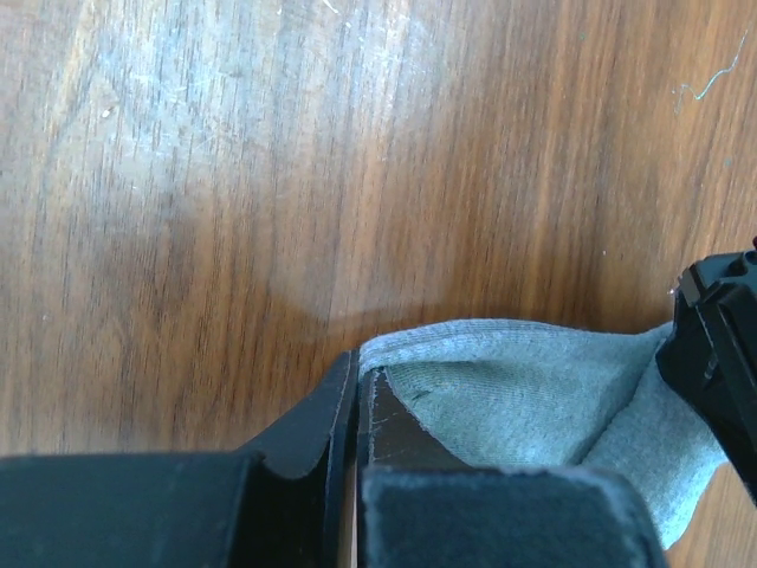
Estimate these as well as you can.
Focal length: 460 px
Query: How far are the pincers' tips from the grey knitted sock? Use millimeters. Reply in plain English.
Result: Roughly 61 mm.
